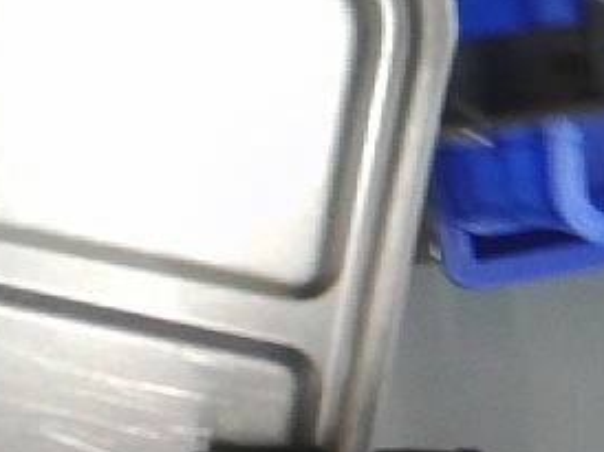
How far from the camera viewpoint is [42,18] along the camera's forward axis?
11.9 centimetres

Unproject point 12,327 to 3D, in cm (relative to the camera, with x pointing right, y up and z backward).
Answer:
(-3.2, -1.1, -12.3)

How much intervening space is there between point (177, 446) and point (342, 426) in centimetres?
2.0

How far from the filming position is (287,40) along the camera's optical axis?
0.12 metres

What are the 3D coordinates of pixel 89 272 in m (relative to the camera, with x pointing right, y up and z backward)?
(-0.023, -0.005, -0.120)

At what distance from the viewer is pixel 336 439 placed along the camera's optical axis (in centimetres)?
12.0

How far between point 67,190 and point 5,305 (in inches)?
0.59

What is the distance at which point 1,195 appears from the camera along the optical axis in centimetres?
12.1

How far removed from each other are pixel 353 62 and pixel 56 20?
0.03 metres

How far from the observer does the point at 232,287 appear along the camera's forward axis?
0.391 ft

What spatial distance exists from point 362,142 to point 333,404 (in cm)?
2.9

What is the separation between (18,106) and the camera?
0.392ft

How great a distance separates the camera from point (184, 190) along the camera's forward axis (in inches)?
4.71

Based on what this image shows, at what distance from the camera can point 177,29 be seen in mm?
119

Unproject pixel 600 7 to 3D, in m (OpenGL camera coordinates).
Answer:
(0.079, 0.058, -0.286)

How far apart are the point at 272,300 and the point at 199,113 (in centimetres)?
2.2

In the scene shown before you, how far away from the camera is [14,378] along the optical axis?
4.88 inches
